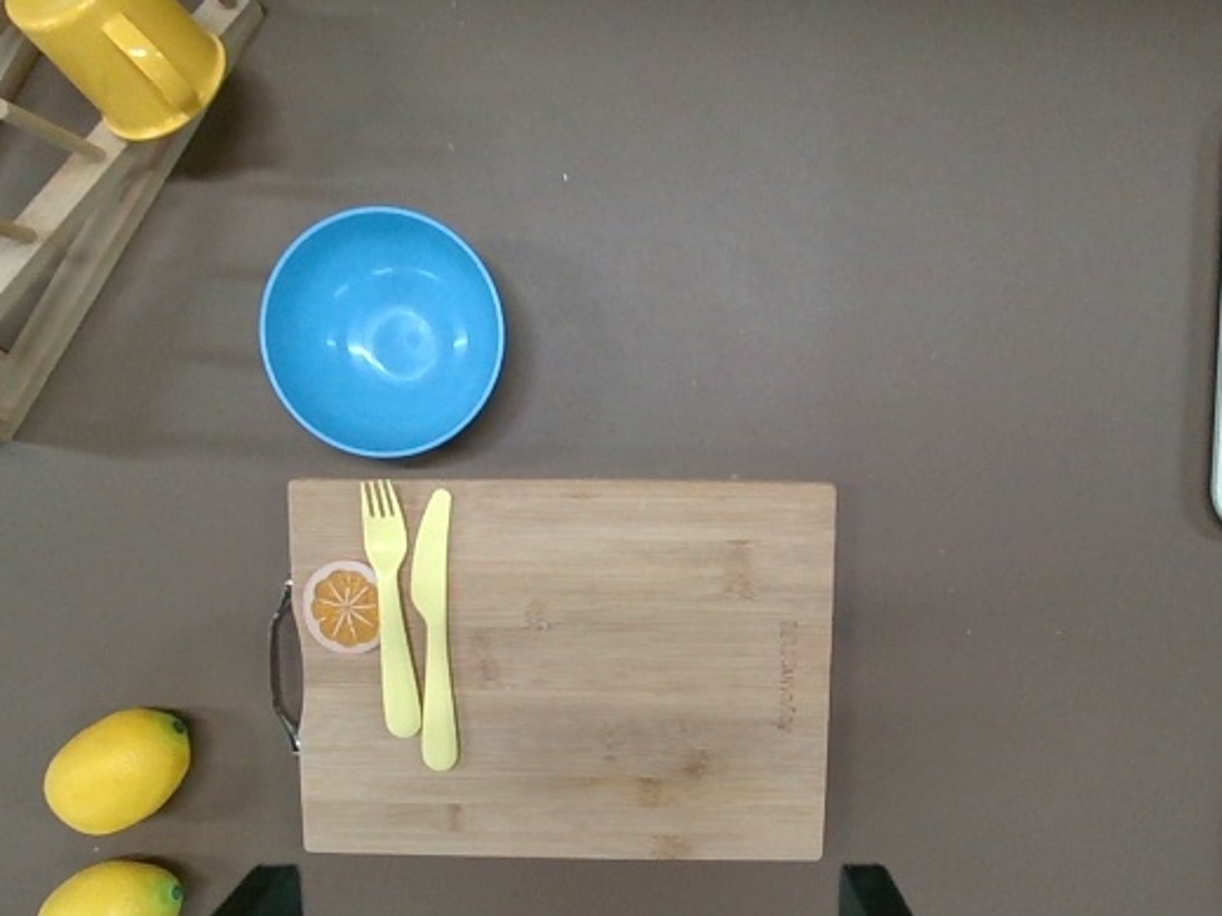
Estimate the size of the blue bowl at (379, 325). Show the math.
Physical span ≈ 13.3 cm
Edges: (293, 244), (469, 420)
Span in pixels = √((469 − 293)² + (420 − 244)²) = 249 px
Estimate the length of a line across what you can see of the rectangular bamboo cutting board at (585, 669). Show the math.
Physical span ≈ 32.1 cm
Edges: (304, 666), (828, 672)
Span in pixels = √((828 − 304)² + (672 − 666)²) = 524 px
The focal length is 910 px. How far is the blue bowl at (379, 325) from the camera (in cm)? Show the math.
Depth = focal length × physical span ÷ span in pixels = 910 × 13.3 ÷ 249 = 48.6 cm
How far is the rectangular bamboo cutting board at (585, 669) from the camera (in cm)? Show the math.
Depth = focal length × physical span ÷ span in pixels = 910 × 32.1 ÷ 524 = 55.7 cm
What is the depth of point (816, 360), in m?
0.54
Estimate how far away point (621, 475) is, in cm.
55.4
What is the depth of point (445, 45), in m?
0.53
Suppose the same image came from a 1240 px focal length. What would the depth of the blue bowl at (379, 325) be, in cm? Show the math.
Depth = focal length × physical span ÷ span in pixels = 1240 × 13.3 ÷ 249 = 66.2 cm
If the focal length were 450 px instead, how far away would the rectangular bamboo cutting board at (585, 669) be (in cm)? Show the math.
Depth = focal length × physical span ÷ span in pixels = 450 × 32.1 ÷ 524 = 27.6 cm
